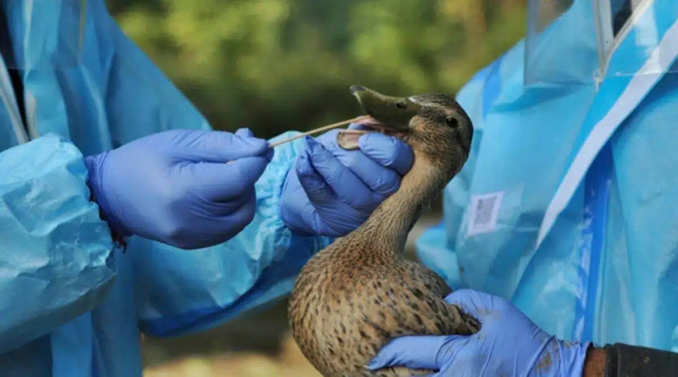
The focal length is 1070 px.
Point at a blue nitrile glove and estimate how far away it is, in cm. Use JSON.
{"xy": [179, 186], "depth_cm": 95.9}
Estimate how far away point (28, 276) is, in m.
0.89
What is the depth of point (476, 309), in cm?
95.3
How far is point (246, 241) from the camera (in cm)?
114.7
